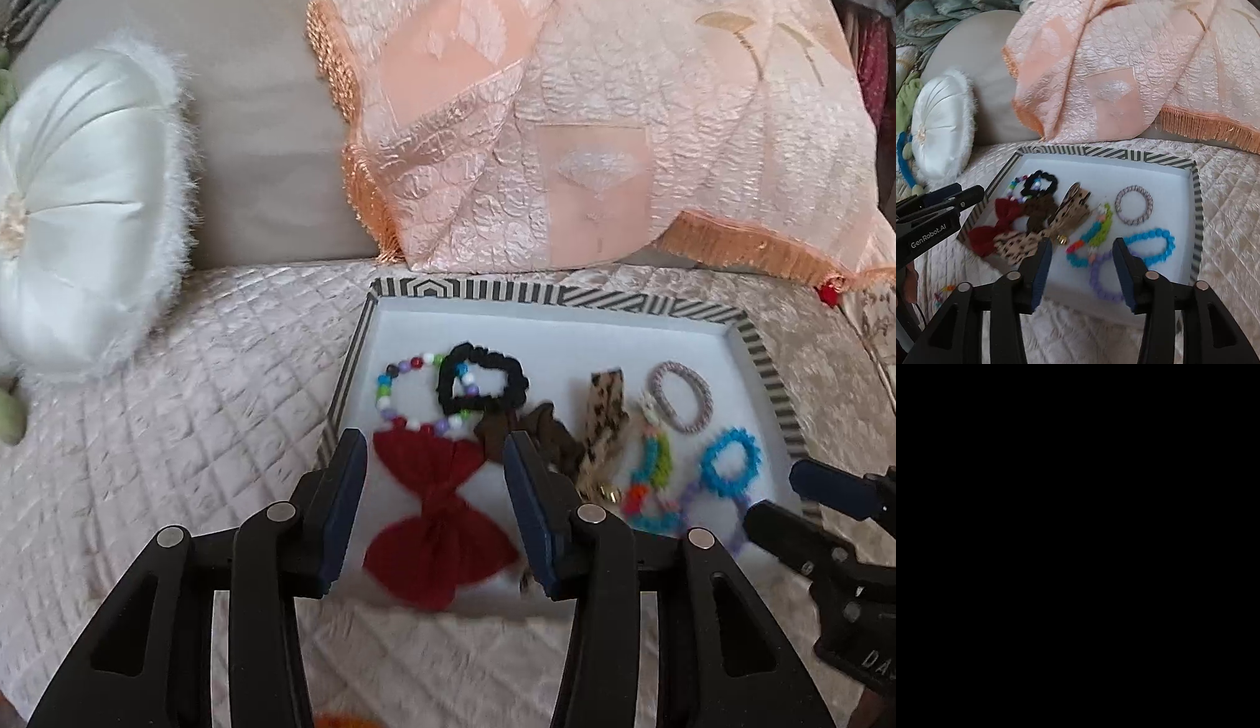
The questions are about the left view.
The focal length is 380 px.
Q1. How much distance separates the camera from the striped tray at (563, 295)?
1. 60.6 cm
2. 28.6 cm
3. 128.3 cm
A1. 2

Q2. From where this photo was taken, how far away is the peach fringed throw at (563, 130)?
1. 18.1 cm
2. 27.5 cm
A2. 2

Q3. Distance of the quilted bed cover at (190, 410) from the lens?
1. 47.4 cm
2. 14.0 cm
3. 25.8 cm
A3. 3

